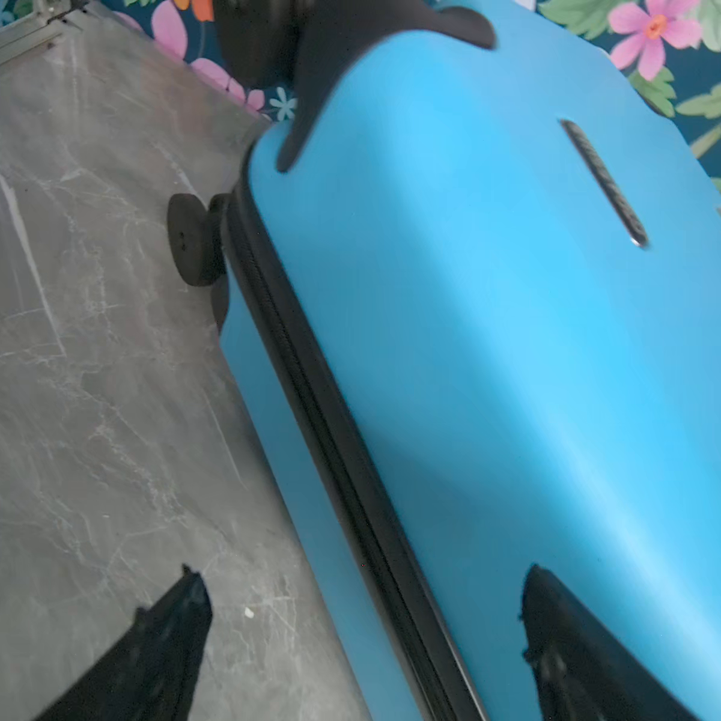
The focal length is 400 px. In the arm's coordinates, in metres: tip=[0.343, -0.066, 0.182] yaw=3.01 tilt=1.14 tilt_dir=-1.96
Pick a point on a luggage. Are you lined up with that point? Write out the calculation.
Luggage: pixel (545, 404)
Going straight down, the gripper lands at: (213, 637)
Gap right in the image ≈ 0.035 m
Gap up in the image ≈ 0.041 m
Image right, in the arm's axes = (cos(yaw), sin(yaw)) = (cos(3.01), sin(3.01)) = (-0.991, 0.131)
Image up, in the arm's axes = (-sin(yaw), cos(yaw)) = (-0.131, -0.991)
Move = gap right × image right + gap up × image up = 0.035 × (-0.991, 0.131) + 0.041 × (-0.131, -0.991) = (-0.040, -0.036) m
Goal = tip + move = (0.343, -0.066) + (-0.040, -0.036) = (0.303, -0.102) m
Length of the move = √((-0.040)² + (-0.036)²) = 0.054 m
Lined up (within 0.02 m)? 0.054 ≥ 0.02, so no
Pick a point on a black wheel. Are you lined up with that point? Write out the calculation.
Black wheel: pixel (192, 223)
Going straight down, the gripper lands at: (213, 637)
Gap right in the image ≈ -0.071 m
Gap up in the image ≈ 0.209 m
Image right, in the arm's axes = (cos(yaw), sin(yaw)) = (cos(3.01), sin(3.01)) = (-0.991, 0.131)
Image up, in the arm's axes = (-sin(yaw), cos(yaw)) = (-0.131, -0.991)
Move = gap right × image right + gap up × image up = -0.071 × (-0.991, 0.131) + 0.209 × (-0.131, -0.991) = (0.043, -0.216) m
Goal = tip + move = (0.343, -0.066) + (0.043, -0.216) = (0.386, -0.282) m
Length of the move = √(0.043² + (-0.216)²) = 0.220 m
Lined up (within 0.02 m)? 0.220 ≥ 0.02, so no
